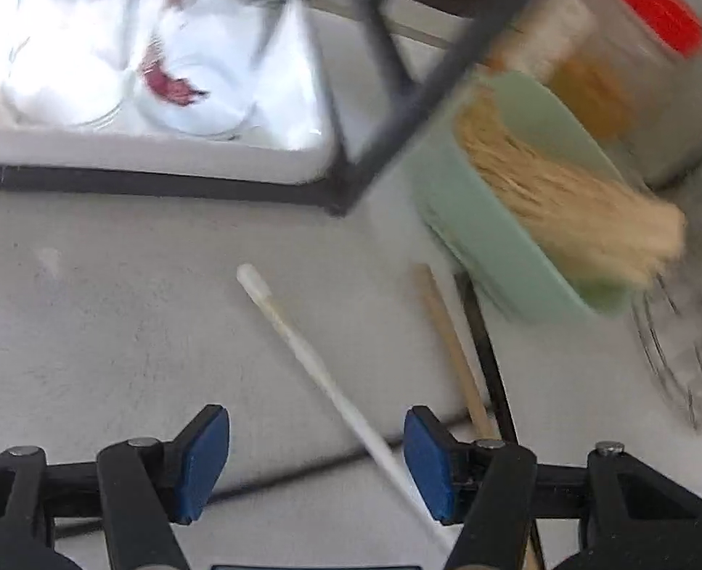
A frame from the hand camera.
range to the wooden chopstick at (452, 344) (mm) = 269
depth at the black chopstick at (488, 359) (mm) = 278
sensor-to-surface at (340, 407) distance (mm) = 228
farthest of the surface at (128, 420) and the surface at (233, 312) = surface at (233, 312)
distance from camera to the surface at (266, 124) (mm) = 267
the surface at (6, 253) distance from lens (mm) = 187
depth reading for the surface at (18, 103) (mm) = 200
